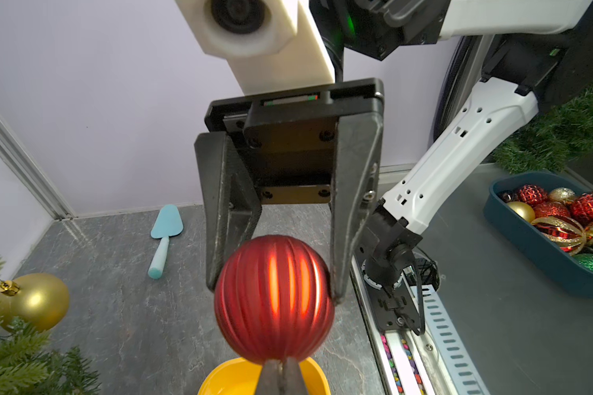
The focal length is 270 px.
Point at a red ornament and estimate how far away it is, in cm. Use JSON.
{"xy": [272, 302], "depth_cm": 9.5}
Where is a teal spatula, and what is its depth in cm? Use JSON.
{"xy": [169, 226], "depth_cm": 62.2}
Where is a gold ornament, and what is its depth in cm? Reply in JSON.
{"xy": [35, 299], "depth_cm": 25.7}
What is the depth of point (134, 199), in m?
0.719
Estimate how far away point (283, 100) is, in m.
0.133
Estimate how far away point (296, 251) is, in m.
0.104
